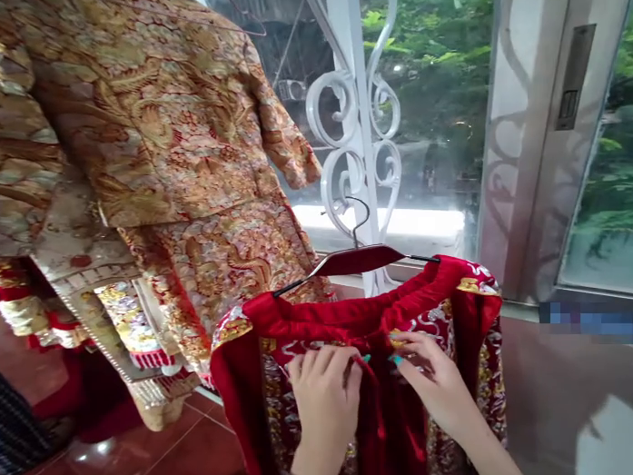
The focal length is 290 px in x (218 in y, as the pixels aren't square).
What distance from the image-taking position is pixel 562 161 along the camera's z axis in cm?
48.6

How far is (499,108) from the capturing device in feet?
1.570

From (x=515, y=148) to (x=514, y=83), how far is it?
0.140 metres

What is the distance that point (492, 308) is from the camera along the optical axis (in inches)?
16.68

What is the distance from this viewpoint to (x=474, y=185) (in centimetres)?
60.0

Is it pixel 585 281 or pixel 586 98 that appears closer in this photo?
pixel 586 98

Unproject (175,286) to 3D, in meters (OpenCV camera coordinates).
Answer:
(-0.249, 0.113, 0.533)

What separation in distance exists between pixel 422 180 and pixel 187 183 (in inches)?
18.83

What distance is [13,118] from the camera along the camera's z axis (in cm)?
32.5

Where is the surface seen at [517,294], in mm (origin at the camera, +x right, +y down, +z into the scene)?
(485, 182, 702)

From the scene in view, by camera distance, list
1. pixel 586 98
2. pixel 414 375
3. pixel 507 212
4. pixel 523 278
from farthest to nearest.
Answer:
pixel 523 278
pixel 507 212
pixel 586 98
pixel 414 375

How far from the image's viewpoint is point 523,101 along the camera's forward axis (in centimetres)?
45.3

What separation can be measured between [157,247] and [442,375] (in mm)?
462

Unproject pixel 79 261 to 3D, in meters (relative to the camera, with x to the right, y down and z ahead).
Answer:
(-0.383, 0.050, 0.490)

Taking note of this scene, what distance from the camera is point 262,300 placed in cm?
36.6

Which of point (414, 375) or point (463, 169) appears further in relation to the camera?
point (463, 169)

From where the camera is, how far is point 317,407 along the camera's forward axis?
0.331 meters

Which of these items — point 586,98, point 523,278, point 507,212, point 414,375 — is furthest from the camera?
point 523,278

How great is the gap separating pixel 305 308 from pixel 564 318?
22.76 inches

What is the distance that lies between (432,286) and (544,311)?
1.459 feet

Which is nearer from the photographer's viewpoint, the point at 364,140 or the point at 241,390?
the point at 364,140

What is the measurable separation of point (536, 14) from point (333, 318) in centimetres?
64.7

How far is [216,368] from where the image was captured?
38.0 centimetres
